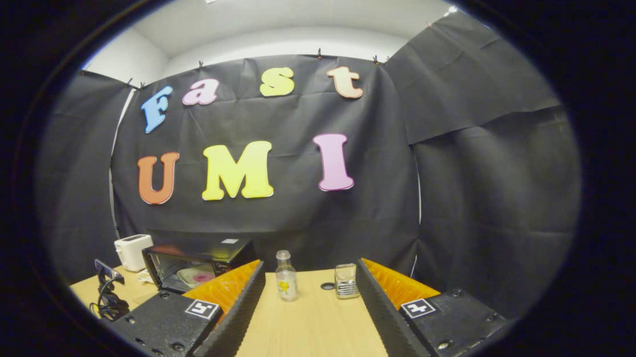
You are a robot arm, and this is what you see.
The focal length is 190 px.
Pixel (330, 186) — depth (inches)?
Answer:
32.8 inches
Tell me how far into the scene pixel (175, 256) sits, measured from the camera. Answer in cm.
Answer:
36.9 centimetres
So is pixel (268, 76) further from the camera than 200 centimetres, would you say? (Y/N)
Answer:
N
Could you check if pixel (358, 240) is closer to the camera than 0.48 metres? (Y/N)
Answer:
N
